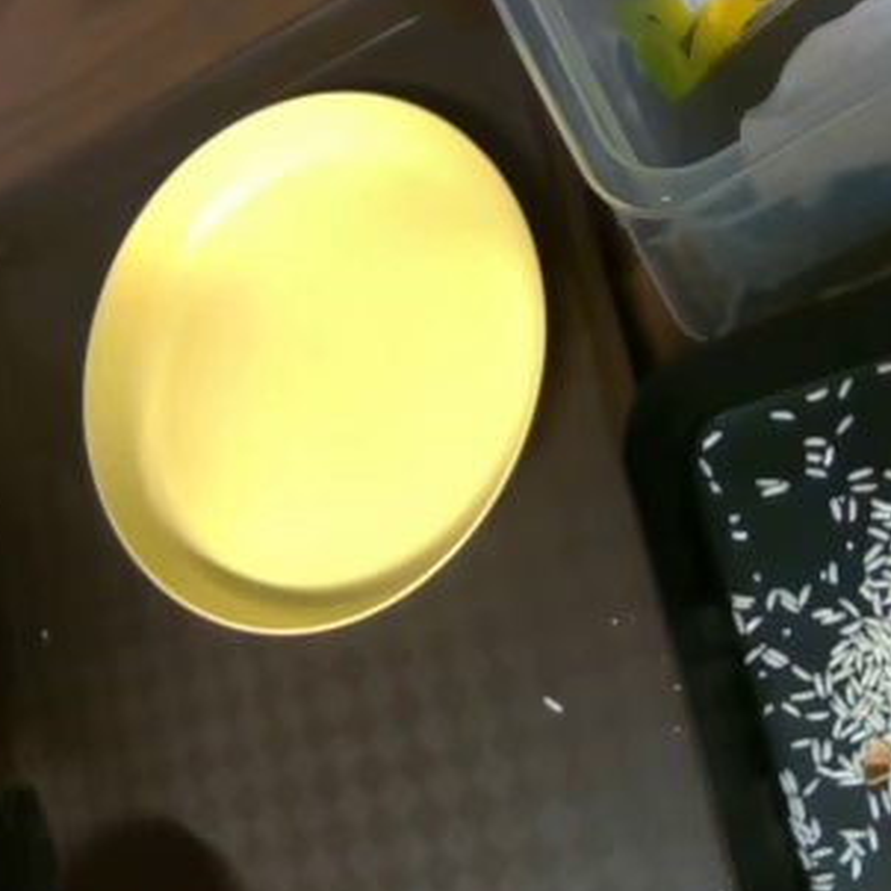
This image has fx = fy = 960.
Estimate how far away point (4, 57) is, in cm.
42.5
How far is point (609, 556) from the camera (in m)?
0.291
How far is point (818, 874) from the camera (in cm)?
26.1
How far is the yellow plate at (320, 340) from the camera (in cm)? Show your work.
True span ≈ 18.6 cm
Edge pixels: (227, 624), (401, 101)
Apparent span = √((401 − 227)² + (624 − 101)²) = 551 px
Depth = focal length × true span ÷ apparent span = 960 × 18.6 ÷ 551 = 32.4 cm
